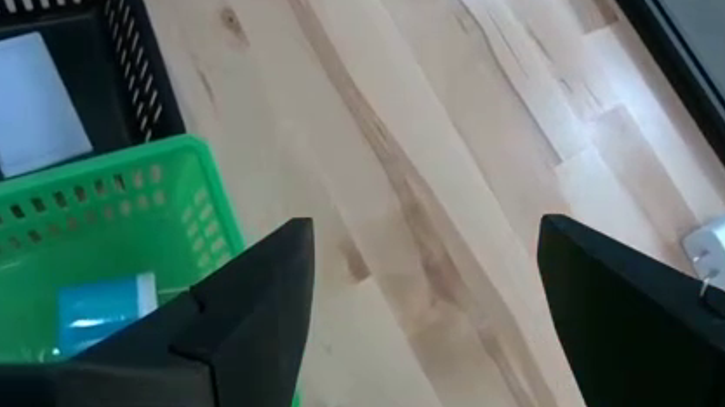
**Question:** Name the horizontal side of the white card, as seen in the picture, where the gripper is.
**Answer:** right

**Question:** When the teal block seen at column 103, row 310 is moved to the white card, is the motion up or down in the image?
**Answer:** up

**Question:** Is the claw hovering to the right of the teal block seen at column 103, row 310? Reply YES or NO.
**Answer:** YES

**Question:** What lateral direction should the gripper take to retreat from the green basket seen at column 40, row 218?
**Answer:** right

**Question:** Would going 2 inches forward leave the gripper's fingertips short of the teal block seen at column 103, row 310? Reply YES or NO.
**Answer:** YES

